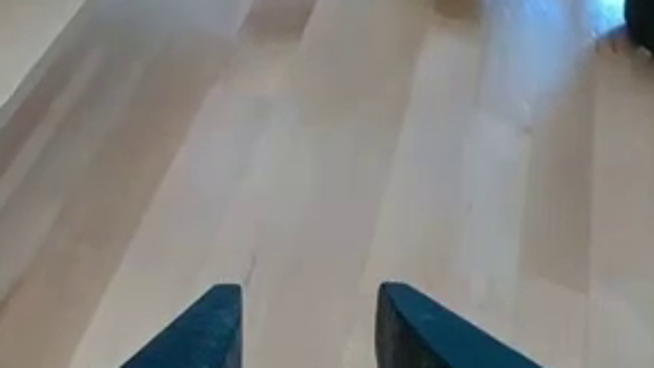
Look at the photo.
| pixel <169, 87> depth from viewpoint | 519 millimetres |
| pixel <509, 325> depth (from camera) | 464 millimetres |
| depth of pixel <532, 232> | 514 millimetres |
